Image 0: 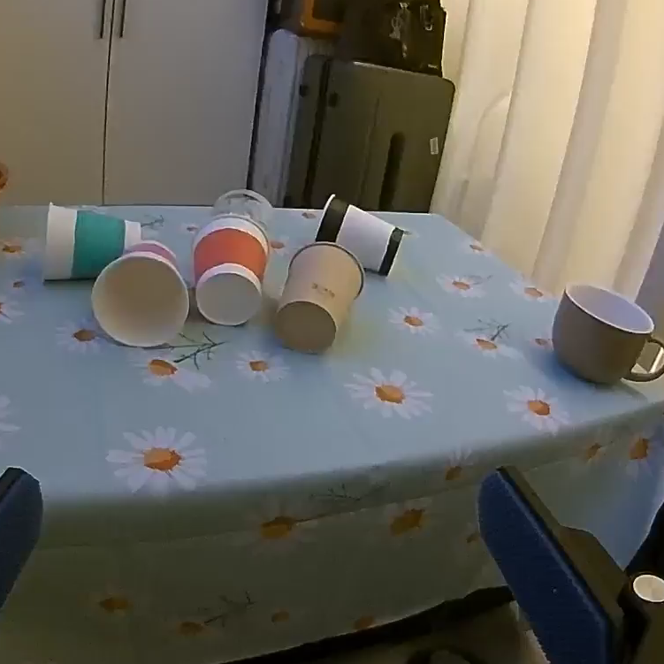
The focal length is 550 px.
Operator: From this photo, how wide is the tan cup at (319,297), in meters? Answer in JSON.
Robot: {"result_m": 0.056}
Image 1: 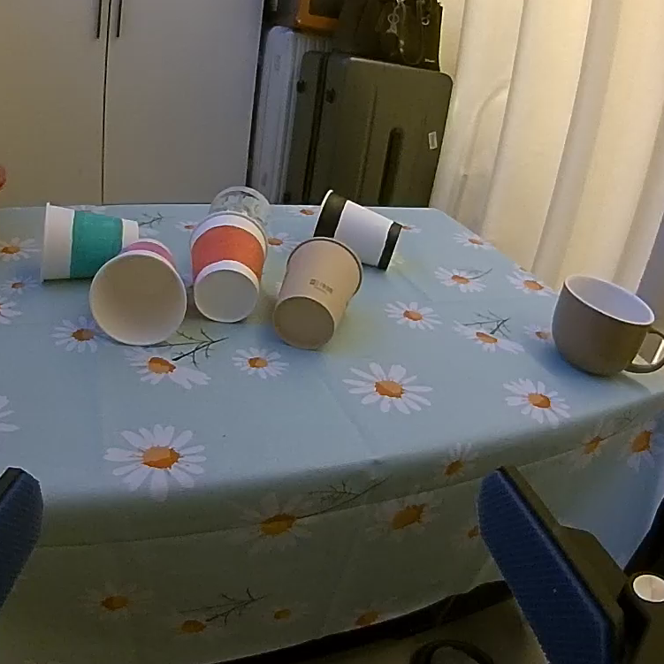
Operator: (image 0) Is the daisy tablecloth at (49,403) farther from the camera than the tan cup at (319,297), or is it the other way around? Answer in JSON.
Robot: {"result": "tan cup"}
